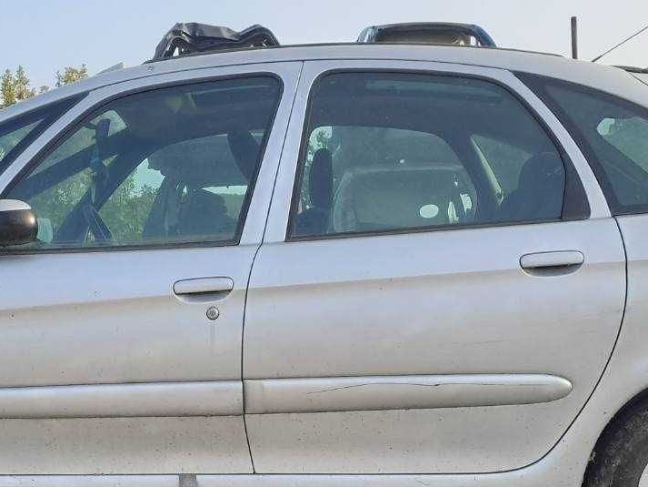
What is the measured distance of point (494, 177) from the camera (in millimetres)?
3186

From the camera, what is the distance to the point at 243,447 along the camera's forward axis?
117 inches

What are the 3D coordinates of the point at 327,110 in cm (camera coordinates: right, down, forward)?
(1, -41, 327)

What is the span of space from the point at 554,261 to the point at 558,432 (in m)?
0.49

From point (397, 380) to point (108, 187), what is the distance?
1.10 metres

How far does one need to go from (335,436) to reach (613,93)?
4.41 feet

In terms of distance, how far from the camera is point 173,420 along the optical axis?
295 centimetres

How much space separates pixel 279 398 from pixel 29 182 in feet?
3.48

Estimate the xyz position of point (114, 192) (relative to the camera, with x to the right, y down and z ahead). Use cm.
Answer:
(-66, -16, 323)

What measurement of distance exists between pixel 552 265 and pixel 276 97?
0.99m

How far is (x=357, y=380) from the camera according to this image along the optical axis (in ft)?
9.63

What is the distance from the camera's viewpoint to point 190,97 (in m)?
3.34

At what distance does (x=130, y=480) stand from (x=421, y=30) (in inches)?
68.3

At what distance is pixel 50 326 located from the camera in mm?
2968

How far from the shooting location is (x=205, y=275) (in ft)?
9.78

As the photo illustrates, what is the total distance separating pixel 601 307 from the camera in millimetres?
2967

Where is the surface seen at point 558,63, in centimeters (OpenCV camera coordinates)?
(71, -54, 333)

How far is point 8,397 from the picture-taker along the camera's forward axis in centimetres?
294
